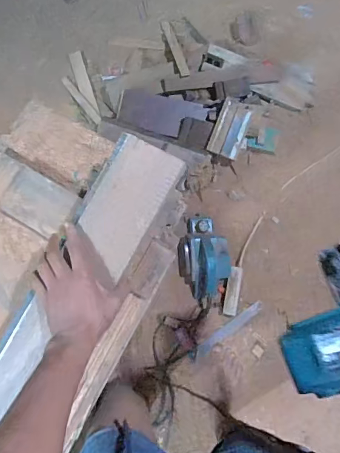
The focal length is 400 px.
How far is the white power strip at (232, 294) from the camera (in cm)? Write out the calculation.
Edges: (237, 266), (228, 317)
True size ≈ 17.3 cm
Size in the image = √((237 - 228)² + (317 - 266)²) = 52 px
Depth = focal length · true size / size in the image = 400 · 17.3 / 52 = 133.1 cm
